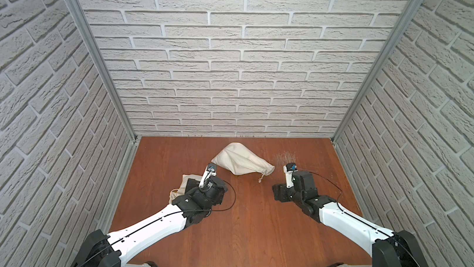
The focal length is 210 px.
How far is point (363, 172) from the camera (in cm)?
102.1
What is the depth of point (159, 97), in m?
1.07
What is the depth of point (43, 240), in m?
0.65
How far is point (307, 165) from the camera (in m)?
1.11
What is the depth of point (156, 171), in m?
1.09
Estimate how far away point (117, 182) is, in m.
1.09
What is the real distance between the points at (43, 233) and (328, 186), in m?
1.13
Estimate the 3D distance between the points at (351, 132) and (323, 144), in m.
0.15
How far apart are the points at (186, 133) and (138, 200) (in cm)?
46.3
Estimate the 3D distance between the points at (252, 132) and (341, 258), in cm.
74.0
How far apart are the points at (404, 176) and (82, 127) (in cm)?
123.2
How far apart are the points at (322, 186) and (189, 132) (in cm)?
77.3
